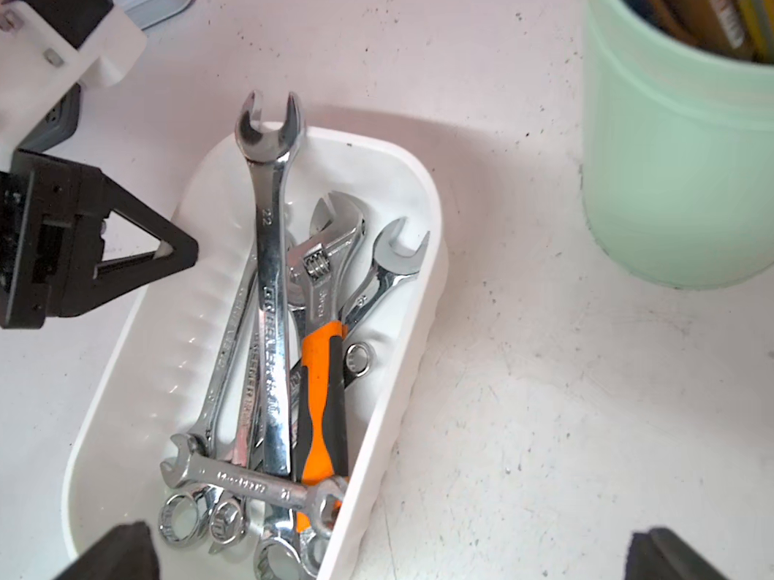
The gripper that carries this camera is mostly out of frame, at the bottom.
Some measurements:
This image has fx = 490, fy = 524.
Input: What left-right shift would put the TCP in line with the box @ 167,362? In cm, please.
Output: The left/right displacement of the box @ 167,362 relative to the tool tip is 14.8 cm left.
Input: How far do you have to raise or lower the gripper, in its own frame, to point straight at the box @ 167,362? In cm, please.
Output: The gripper's vertical error to the box @ 167,362, expressed in its own frame, is 9.3 cm down.
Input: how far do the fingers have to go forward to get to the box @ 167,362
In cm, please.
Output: Moving straight along its axis, the tool tip reaches the level of the box @ 167,362 after 18.8 cm.
